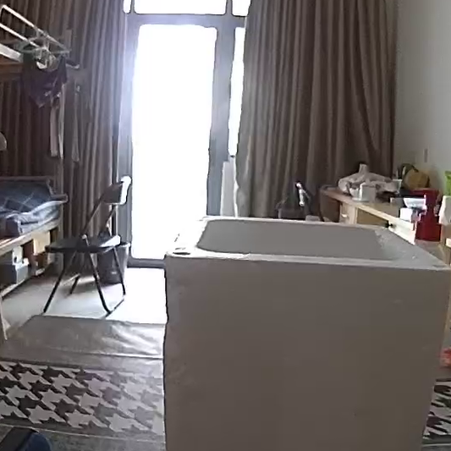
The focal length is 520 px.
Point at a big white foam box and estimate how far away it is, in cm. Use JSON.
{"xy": [302, 339], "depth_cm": 30.2}
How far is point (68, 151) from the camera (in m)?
3.652
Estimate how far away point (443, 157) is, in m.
3.001
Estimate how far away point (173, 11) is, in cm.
369.5
